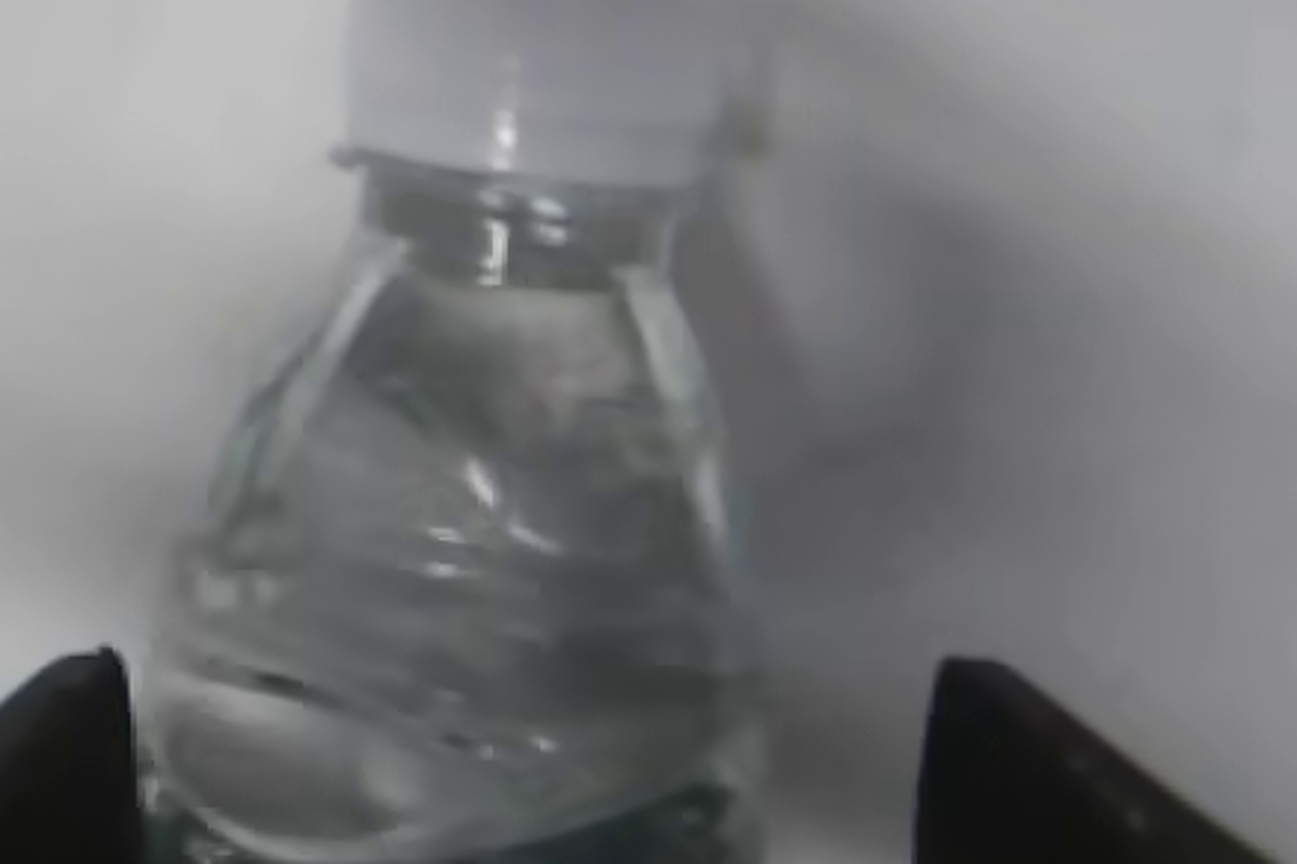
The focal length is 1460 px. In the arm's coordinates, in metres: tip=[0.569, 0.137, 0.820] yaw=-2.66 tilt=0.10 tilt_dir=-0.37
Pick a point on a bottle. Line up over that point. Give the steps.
Bottle: at (467, 610)
Where the gripper would land: (537, 689)
Gap right in the picture ≈ -0.007 m
Gap up in the picture ≈ 0.006 m
Picture right, in the arm's axes = (cos(yaw), sin(yaw)) = (cos(-2.66), sin(-2.66)) = (-0.886, -0.463)
Picture up, in the arm's axes = (-sin(yaw), cos(yaw)) = (0.463, -0.886)
Move = gap right × picture right + gap up × picture up = -0.007 × (-0.886, -0.463) + 0.006 × (0.463, -0.886) = (0.009, -0.002) m
Goal = tip + move = (0.569, 0.137) + (0.009, -0.002) = (0.578, 0.135) m
Length of the move = √(0.009² + (-0.002)²) = 0.009 m
Lined up before the move (within 0.02 m)? 0.009 < 0.02, so yes
